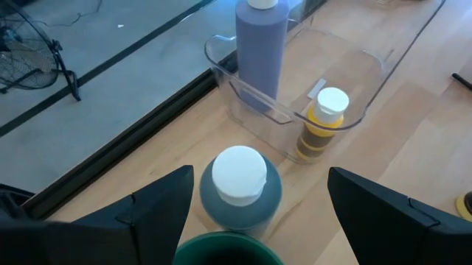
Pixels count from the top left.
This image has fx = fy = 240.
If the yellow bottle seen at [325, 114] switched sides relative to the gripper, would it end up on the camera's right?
No
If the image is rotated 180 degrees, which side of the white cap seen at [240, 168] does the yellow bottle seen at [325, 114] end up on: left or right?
Left
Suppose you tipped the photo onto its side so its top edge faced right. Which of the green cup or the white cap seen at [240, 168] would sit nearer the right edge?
The white cap
